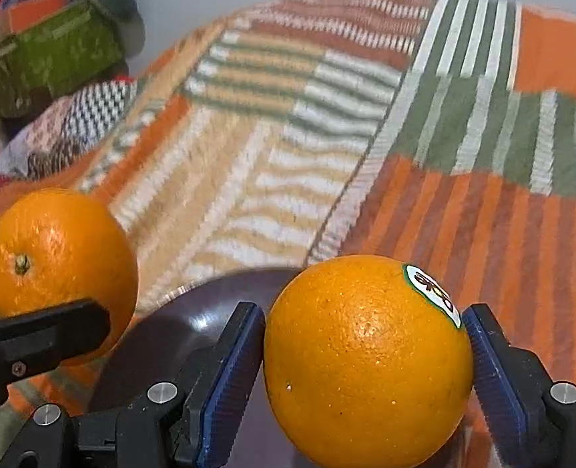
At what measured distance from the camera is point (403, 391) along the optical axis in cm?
8.7

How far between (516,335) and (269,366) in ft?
0.514

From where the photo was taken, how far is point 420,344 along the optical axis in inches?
3.52

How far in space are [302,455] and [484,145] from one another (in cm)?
25.5

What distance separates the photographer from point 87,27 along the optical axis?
1.229 meters

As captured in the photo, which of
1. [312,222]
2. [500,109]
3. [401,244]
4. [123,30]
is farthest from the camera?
[123,30]

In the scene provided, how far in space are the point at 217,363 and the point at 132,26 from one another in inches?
64.41

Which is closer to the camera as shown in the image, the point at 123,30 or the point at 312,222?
the point at 312,222

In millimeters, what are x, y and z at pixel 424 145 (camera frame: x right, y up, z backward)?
(106, 69, -305)

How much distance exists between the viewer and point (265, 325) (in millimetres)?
120

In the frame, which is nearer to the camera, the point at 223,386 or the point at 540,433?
the point at 540,433

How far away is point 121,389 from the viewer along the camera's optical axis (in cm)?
21.2

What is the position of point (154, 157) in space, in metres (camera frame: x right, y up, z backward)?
(-0.116, 0.063, -0.339)

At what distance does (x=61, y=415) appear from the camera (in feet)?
0.236

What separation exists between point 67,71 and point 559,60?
143.3cm

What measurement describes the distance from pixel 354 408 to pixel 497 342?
0.038m

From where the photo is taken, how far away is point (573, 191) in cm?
25.3

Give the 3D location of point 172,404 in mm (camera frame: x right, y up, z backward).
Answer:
(-25, -35, -79)

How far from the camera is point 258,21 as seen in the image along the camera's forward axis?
410 millimetres

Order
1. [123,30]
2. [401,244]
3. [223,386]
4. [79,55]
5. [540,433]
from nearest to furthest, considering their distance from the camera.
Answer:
[540,433] < [223,386] < [401,244] < [79,55] < [123,30]

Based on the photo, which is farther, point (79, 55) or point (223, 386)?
point (79, 55)

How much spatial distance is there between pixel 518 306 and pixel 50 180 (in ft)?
1.634

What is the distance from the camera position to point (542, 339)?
19.1cm
